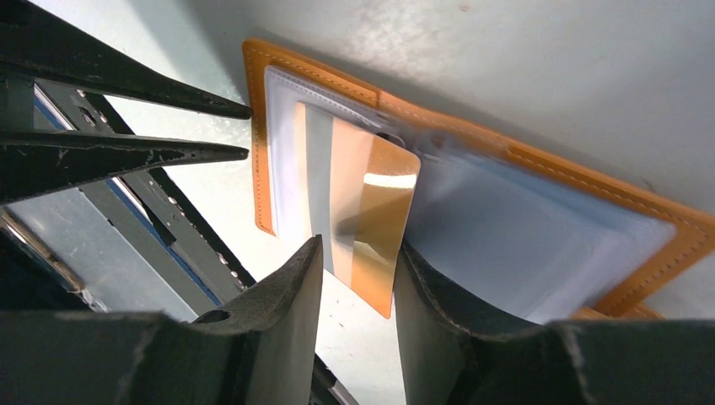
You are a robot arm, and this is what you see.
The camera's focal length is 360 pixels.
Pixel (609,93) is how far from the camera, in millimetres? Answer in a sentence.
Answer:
It's roughly 93 millimetres from the lens.
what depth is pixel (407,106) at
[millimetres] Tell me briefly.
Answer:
Estimated at 118 millimetres.
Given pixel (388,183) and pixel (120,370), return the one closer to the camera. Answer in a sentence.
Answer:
The closer one is pixel (120,370).
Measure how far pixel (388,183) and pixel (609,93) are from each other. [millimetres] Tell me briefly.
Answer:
About 67 millimetres.
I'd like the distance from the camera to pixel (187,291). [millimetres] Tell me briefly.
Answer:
Somewhere near 326 millimetres.
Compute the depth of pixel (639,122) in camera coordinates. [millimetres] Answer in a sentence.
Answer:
I'd say 93 millimetres.
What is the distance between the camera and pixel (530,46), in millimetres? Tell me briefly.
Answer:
95 millimetres or so.
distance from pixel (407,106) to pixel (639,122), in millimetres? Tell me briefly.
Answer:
Around 63 millimetres.
